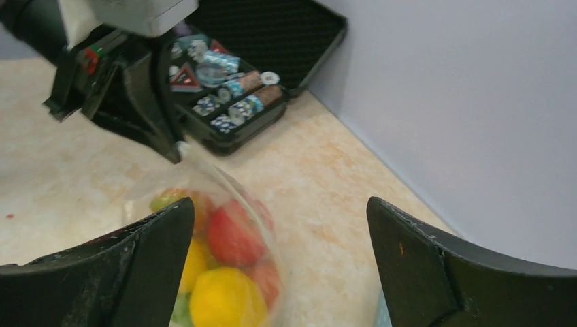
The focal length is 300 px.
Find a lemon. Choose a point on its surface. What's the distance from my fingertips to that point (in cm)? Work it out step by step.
Where the fingertips would meet: at (280, 206), depth ≈ 14.9 cm
Lemon: at (227, 301), depth ≈ 26.2 cm
Forward = object depth − fingertip depth = 26.2 − 14.9 = 11.3 cm
Right of the fingertips ≈ -5.1 cm
Down from the fingertips ≈ 10.1 cm
Total distance = √(forward² + right² + down²) = √(11.3² + (-5.1)² + 10.1²) = 16.0 cm
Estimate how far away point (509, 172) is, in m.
0.51
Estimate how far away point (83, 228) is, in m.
0.38
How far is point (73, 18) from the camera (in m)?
0.16
